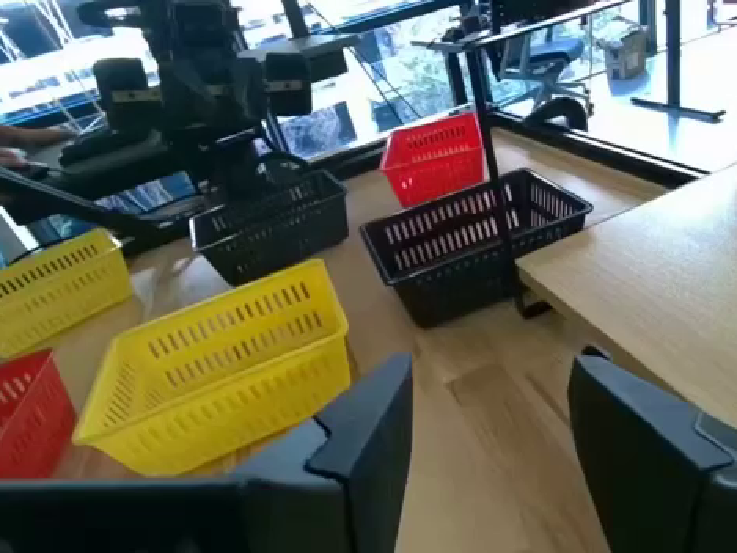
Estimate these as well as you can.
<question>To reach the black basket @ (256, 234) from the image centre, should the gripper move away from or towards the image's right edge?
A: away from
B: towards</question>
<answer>A: away from</answer>
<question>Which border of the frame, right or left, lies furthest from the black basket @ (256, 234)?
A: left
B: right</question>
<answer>B: right</answer>
